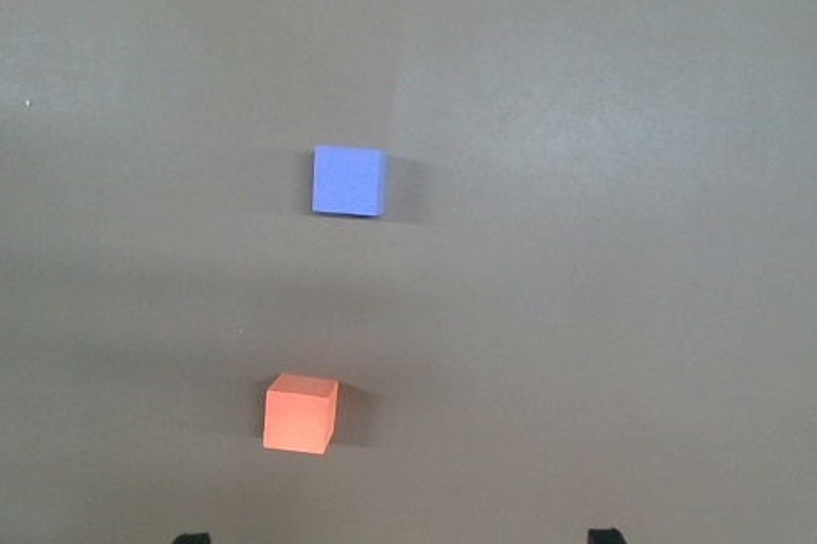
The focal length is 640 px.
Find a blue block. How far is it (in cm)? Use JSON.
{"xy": [349, 175], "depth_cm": 58.5}
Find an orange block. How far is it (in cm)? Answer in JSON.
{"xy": [301, 401], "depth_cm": 63.0}
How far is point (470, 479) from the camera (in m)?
0.70
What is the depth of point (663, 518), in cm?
70.2
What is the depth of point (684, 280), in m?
0.65
